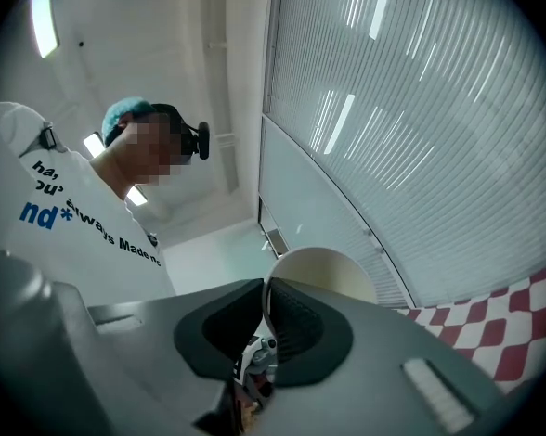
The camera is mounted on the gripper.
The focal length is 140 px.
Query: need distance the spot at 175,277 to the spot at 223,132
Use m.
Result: 2.86 m.
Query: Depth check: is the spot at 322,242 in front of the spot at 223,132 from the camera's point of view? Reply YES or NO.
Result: YES.
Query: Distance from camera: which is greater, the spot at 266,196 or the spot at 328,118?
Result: The spot at 266,196.
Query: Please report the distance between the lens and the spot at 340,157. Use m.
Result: 0.63 m.
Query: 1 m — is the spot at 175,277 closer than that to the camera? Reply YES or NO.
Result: NO.
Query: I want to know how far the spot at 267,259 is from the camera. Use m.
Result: 2.69 m.
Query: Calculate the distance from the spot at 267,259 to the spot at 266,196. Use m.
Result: 1.36 m.
